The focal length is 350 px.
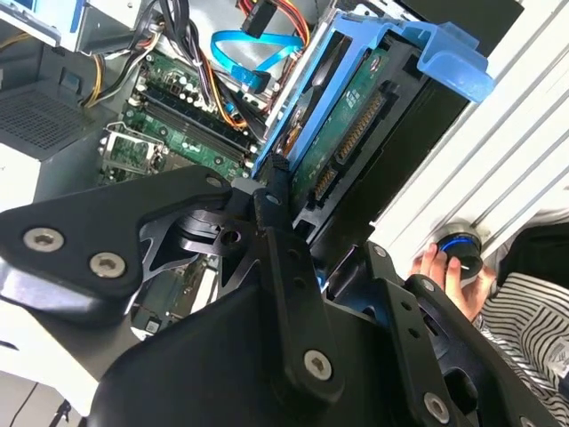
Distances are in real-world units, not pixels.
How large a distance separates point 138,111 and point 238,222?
35.7cm

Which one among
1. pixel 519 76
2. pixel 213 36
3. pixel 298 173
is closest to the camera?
pixel 298 173

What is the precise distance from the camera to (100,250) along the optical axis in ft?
0.23

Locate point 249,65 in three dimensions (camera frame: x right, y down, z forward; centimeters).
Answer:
(-3.8, -16.8, 40.3)

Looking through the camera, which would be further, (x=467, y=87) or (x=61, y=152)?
(x=61, y=152)

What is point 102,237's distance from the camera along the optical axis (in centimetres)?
7.1

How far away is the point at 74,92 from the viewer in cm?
41.8

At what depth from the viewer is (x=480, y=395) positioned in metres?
0.09

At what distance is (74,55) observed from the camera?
40.0 centimetres

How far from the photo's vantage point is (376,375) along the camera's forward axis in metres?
0.07

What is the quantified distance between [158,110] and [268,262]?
1.240 ft

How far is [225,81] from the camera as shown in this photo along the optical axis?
14.14 inches

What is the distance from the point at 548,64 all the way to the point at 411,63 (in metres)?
0.40

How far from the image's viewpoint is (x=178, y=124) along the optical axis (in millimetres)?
418

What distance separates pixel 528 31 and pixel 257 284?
0.45 m

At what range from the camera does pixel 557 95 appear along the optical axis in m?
0.40

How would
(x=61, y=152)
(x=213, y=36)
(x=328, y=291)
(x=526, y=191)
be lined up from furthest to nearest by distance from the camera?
(x=526, y=191) → (x=61, y=152) → (x=213, y=36) → (x=328, y=291)

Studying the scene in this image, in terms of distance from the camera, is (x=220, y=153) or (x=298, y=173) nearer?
(x=298, y=173)

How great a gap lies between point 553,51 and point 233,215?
44.9 centimetres

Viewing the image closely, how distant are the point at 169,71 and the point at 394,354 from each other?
0.40m

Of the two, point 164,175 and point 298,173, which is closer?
point 164,175

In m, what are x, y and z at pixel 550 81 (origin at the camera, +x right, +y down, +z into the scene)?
(0.305, -0.149, 0.397)

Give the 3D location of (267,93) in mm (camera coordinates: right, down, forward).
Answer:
(-16, -118, 353)
